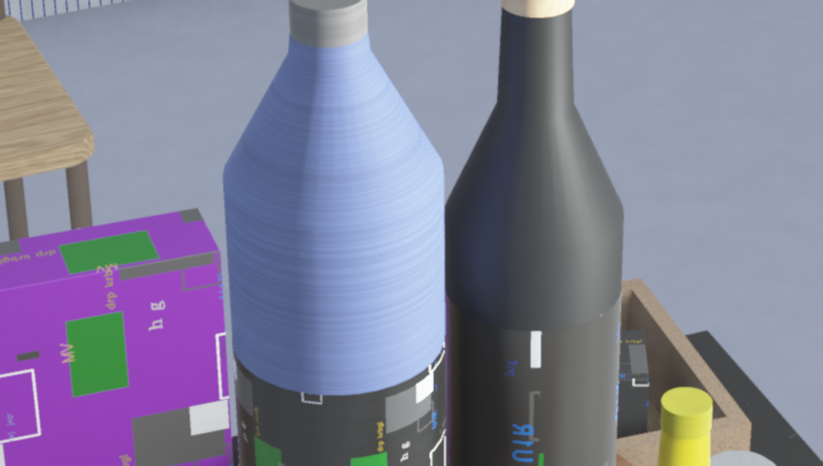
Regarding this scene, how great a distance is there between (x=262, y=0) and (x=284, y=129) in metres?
3.631

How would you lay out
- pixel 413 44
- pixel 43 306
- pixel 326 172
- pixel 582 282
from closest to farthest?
pixel 326 172 → pixel 582 282 → pixel 43 306 → pixel 413 44

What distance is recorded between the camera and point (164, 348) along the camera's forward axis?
1725 millimetres

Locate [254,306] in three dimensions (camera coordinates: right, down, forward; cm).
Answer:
(-6.2, 2.9, 101.2)

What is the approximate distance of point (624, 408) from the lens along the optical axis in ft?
5.906

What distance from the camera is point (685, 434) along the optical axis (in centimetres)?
149.9

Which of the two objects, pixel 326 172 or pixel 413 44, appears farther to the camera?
pixel 413 44

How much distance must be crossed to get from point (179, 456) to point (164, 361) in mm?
81

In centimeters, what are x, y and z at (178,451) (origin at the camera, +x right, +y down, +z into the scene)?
(-16.2, 15.2, 177.0)

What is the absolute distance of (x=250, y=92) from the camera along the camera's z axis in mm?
4282

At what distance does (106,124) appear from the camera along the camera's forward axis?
4.192m

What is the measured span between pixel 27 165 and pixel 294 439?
7.141 feet

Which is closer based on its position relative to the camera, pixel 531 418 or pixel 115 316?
pixel 531 418

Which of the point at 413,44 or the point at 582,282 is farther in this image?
the point at 413,44

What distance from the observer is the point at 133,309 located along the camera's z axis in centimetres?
170.1

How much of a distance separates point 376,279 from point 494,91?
10.803 feet

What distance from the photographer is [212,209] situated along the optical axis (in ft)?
12.965

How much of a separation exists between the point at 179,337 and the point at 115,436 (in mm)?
85

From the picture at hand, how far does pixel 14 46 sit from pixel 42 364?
5.820 ft

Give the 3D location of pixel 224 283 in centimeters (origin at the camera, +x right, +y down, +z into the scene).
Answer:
(-27.5, 7.5, 376.4)

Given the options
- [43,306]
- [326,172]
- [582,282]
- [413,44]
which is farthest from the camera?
[413,44]

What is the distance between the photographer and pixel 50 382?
1.709m

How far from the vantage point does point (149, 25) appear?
4505 millimetres
